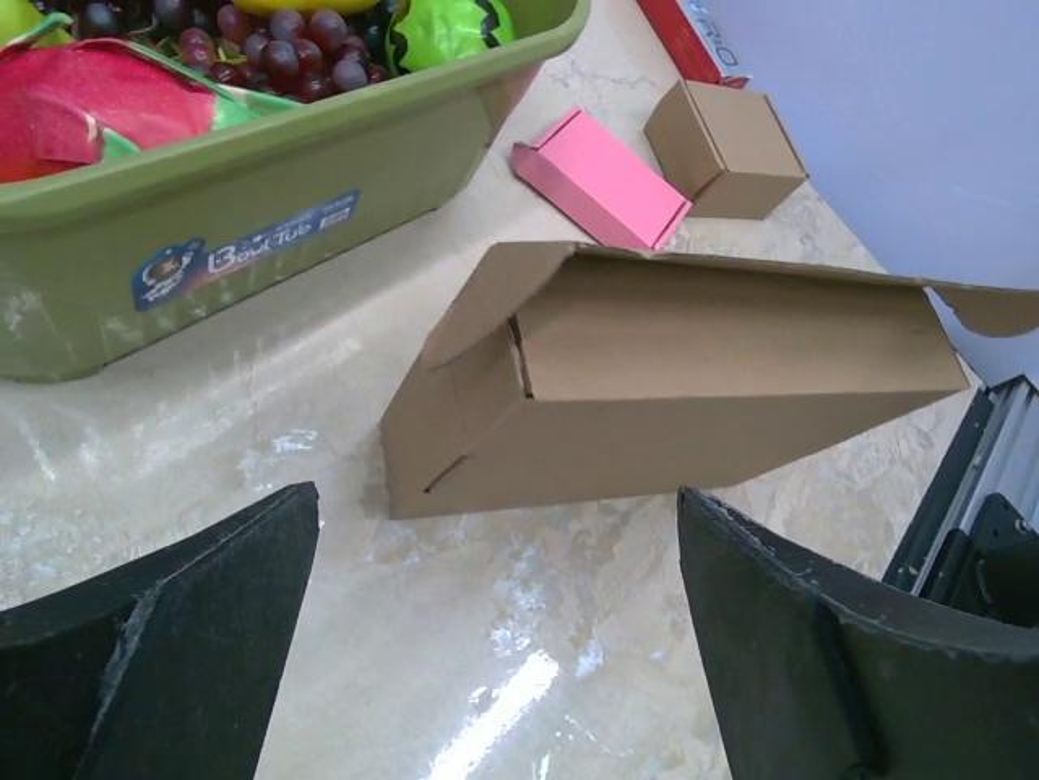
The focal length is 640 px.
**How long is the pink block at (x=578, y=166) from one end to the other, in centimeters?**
It's about 12.8 cm long.

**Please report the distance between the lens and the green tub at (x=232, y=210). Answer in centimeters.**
Around 26.1 cm.

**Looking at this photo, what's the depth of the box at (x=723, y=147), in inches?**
Depth: 21.2 in.

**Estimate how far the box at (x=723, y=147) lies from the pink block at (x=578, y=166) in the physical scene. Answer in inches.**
Roughly 5.3 in in a straight line.

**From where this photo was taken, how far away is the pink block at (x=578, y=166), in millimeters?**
Looks like 503 mm.

